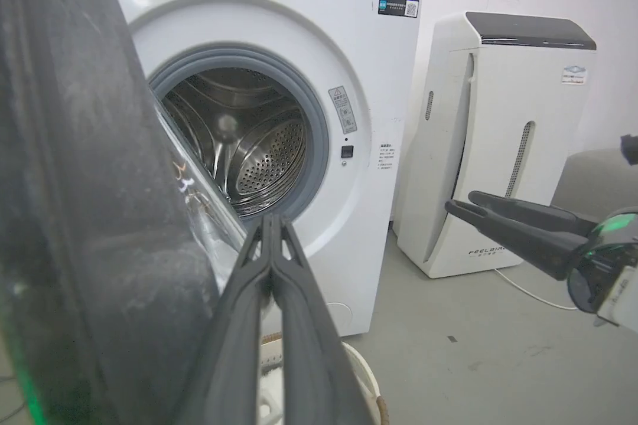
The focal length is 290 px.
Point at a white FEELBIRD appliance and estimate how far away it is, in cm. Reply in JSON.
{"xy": [492, 148], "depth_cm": 70.9}
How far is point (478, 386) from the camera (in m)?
0.59
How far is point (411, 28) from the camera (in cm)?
43.5
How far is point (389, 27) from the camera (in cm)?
43.0
